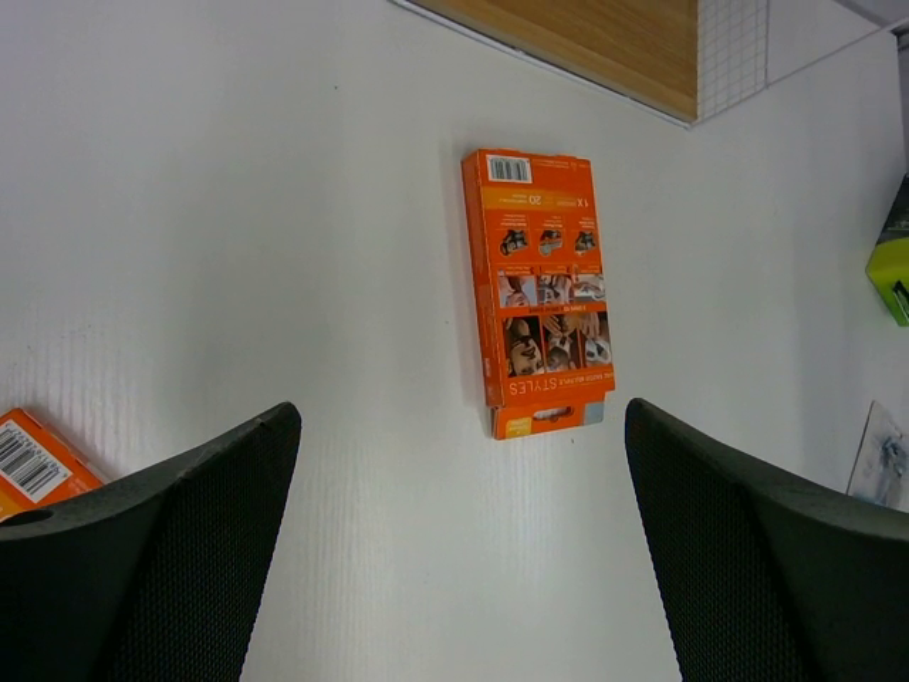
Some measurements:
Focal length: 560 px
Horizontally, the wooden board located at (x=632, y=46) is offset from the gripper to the right.
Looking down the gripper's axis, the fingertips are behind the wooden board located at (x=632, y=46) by 410 mm.
